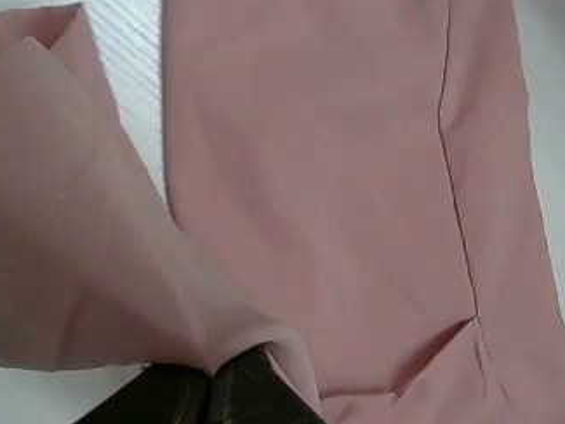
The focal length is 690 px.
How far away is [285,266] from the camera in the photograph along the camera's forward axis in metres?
0.35

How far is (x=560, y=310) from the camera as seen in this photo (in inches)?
17.68

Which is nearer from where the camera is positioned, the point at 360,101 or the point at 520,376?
the point at 360,101

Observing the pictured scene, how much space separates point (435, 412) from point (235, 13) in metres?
0.27

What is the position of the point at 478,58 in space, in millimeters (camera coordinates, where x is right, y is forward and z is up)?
(105, 379, 83)

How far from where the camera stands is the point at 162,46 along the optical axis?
1.027 ft

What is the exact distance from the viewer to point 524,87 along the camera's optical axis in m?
0.40

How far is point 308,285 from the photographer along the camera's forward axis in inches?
14.34

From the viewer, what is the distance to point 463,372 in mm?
430

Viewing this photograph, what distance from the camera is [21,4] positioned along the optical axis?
288 millimetres

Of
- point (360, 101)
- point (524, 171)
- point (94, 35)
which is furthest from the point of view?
point (524, 171)

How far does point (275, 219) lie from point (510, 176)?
0.492 ft

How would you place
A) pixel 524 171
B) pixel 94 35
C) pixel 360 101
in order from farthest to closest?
pixel 524 171
pixel 360 101
pixel 94 35

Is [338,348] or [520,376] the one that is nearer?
[338,348]

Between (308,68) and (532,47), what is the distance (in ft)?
0.45

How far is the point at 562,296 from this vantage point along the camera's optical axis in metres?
0.45

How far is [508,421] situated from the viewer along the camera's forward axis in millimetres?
457

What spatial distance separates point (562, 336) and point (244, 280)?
0.24 metres

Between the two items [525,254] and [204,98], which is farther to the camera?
[525,254]

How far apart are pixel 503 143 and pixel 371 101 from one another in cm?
9.1

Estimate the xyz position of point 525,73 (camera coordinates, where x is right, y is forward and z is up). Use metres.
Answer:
(0.136, 0.393, 0.077)

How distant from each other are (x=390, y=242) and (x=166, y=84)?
6.03 inches

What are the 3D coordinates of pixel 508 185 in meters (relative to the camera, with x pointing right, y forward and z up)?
(0.132, 0.408, 0.015)
